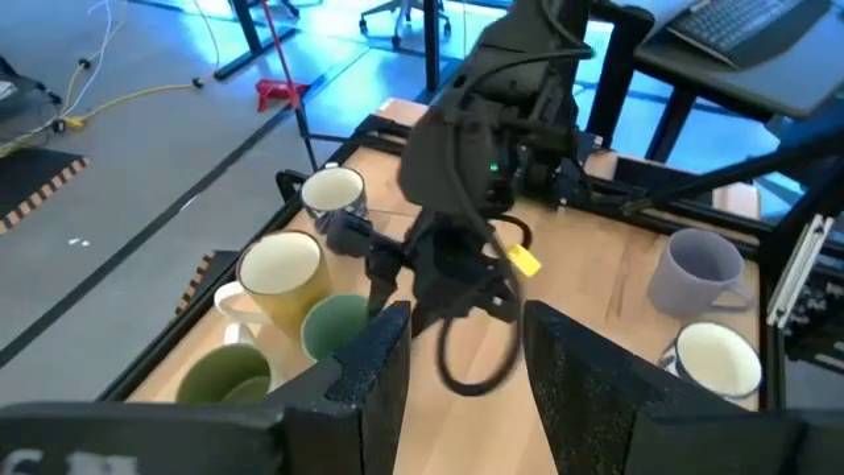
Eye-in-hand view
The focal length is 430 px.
For the hand to aim right at the teal-green mug near <335, 318>, up or down according to its camera?
Answer: down
In this picture, the handle near <232, 289> is left of the gripper or right?
Answer: left
Is the teal-green mug near <335, 318> right of the gripper or left of it?
Answer: left
remaining end effector advance to the teal-green mug near <335, 318> in m?
Answer: 0.315
